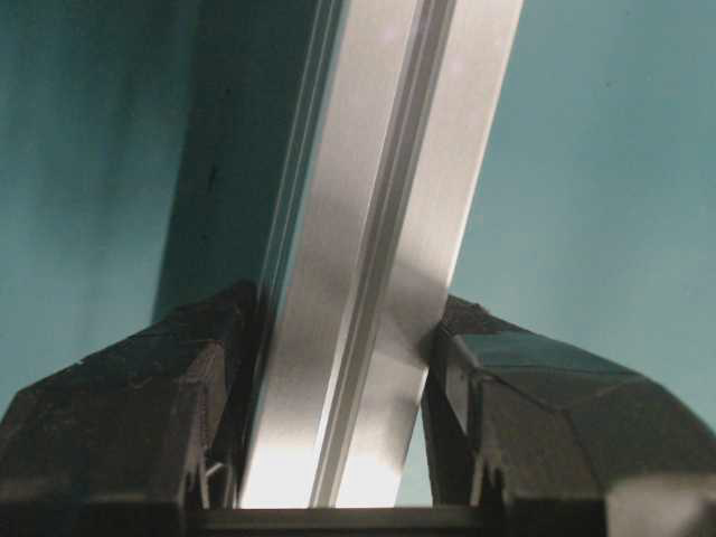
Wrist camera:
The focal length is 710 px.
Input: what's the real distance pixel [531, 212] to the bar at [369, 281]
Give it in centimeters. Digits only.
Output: 8.1
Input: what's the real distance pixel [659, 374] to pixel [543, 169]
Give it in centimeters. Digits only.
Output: 7.1
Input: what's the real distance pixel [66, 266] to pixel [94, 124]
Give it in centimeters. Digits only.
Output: 3.3
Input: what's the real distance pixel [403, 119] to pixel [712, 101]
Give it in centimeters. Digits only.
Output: 11.7
